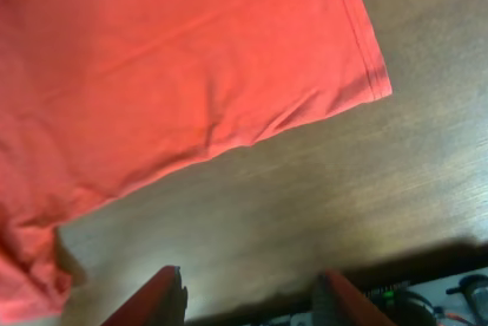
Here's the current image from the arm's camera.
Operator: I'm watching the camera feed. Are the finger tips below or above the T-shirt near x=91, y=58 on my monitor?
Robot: below
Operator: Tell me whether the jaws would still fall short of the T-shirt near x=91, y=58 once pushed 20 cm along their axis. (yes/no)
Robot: yes
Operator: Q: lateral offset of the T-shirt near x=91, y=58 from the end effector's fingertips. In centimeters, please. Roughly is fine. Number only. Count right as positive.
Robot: -16
